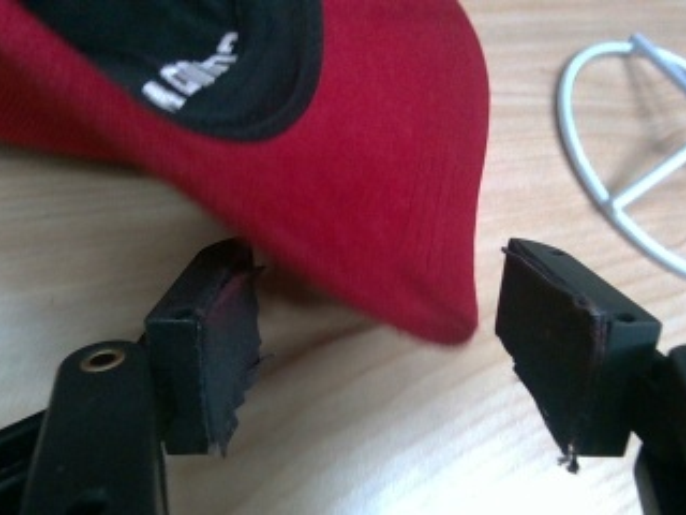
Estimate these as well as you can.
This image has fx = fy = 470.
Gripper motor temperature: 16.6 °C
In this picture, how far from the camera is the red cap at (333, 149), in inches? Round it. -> 7 inches.
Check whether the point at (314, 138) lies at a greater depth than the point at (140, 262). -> Yep.
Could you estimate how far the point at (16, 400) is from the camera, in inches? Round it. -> 5 inches.
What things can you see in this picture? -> A red and black cap, a white wire object and two black gripper fingers are in view on a wooden surface.
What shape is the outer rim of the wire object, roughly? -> Round
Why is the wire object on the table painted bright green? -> It's not green; it's white.
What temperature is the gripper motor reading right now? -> It reads 16.6 °C.
